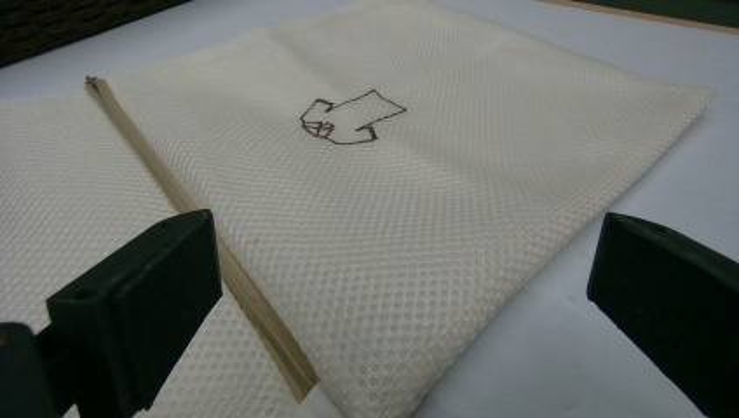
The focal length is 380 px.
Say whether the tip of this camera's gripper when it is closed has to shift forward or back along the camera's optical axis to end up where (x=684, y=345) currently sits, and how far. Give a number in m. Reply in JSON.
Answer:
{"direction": "back", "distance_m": 0.043}

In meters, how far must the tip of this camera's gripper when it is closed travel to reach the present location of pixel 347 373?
0.055

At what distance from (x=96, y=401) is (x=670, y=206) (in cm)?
23.6

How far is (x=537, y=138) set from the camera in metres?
0.224

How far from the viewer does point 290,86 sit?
0.909 feet

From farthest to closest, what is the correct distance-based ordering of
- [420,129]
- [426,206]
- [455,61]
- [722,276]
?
1. [455,61]
2. [420,129]
3. [426,206]
4. [722,276]

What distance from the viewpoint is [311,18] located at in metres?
0.362

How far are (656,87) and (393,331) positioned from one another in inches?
10.41

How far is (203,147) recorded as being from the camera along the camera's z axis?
0.225 m

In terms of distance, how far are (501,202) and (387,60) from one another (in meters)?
0.167

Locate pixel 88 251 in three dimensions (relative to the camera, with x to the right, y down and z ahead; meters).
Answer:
(-0.132, 0.020, 0.177)

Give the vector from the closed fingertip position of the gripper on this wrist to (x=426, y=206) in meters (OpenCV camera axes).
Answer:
(0.019, -0.008, 0.072)

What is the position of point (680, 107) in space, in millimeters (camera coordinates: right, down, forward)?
(202, -66, 243)

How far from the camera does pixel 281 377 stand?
0.137m

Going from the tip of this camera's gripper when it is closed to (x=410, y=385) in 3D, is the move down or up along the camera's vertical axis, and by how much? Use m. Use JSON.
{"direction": "down", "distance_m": 0.053}

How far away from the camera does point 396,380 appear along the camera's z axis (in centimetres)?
12.7

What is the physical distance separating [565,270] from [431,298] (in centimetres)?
6.5

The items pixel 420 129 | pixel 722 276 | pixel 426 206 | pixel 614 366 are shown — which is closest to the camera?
pixel 722 276

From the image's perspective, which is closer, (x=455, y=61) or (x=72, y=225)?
(x=72, y=225)

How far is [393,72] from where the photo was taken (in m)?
0.284

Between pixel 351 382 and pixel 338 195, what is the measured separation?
91mm

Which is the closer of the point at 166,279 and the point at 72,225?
the point at 166,279

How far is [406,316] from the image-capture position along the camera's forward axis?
139 mm

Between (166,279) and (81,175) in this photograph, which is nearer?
(166,279)

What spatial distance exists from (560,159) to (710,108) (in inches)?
4.95

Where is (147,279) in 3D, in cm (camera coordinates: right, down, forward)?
(-3.9, 1.2, 6.6)

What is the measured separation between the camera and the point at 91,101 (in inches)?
10.50
